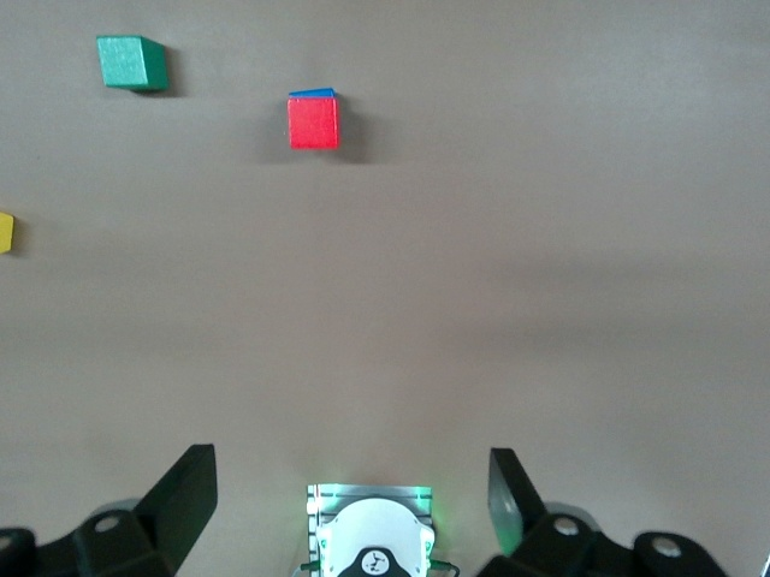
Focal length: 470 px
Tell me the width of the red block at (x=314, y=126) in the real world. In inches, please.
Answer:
I'd say 2.0 inches.
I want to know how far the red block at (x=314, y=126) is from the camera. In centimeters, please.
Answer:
The camera is 49.4 centimeters from the red block at (x=314, y=126).
